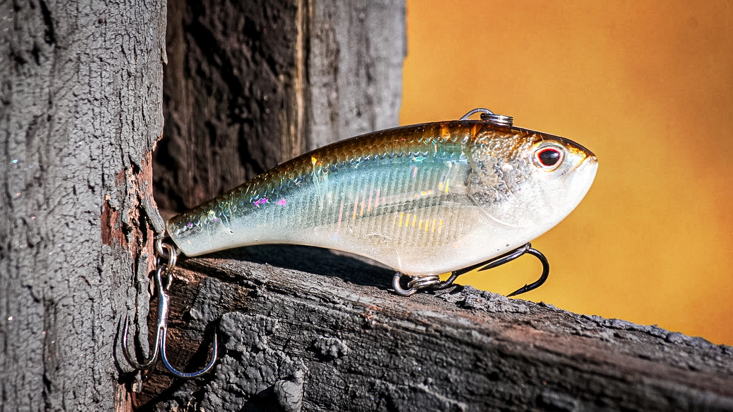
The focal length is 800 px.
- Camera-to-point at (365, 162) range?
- 12.6 cm from the camera.
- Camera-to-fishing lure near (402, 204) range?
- 12.6 cm from the camera.
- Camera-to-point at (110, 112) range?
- 12.0 cm from the camera.
